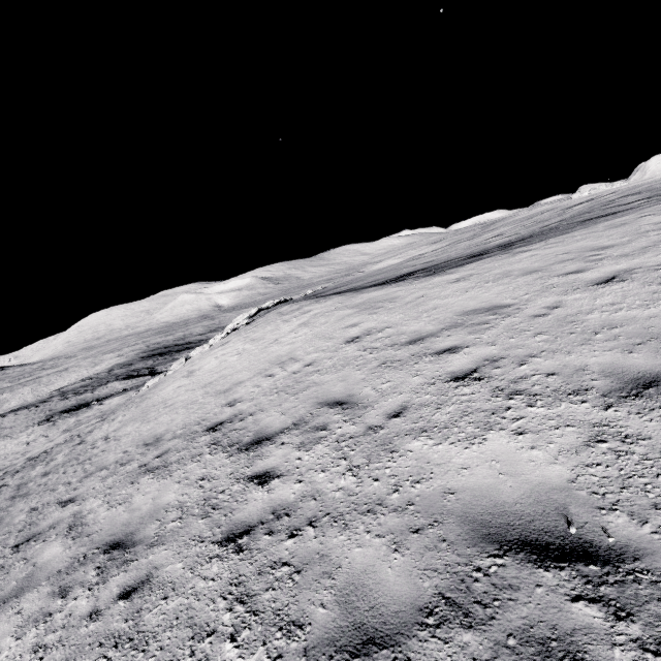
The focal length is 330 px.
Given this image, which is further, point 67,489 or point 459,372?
point 67,489

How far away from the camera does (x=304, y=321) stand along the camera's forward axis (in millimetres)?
13125

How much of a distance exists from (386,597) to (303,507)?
5.55 ft

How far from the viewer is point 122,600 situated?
12.8ft

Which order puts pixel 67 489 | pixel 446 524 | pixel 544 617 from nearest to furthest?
pixel 544 617 → pixel 446 524 → pixel 67 489

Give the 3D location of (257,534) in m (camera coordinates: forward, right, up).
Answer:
(4.11, -0.91, -2.54)

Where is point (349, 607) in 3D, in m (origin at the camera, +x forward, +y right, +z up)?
(2.84, 0.16, -2.38)

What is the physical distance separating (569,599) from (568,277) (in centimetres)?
740

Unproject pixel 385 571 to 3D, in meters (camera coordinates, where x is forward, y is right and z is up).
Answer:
(3.03, 0.51, -2.21)

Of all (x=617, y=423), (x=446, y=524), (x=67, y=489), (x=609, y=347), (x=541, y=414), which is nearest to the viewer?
(x=446, y=524)

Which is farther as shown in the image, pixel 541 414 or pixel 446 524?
pixel 541 414

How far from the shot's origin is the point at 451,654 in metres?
2.28

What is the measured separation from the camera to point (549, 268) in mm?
8820

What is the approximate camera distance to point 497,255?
470 inches

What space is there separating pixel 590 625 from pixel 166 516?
5.42 metres

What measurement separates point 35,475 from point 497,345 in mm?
15650

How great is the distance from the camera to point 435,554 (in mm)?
3010

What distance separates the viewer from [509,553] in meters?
2.78

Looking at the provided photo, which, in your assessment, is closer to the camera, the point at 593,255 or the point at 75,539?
the point at 75,539

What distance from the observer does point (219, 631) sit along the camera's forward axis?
121 inches

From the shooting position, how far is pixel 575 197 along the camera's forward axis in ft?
81.7

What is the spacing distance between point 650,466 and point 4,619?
806 centimetres

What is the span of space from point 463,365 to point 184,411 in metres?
8.29
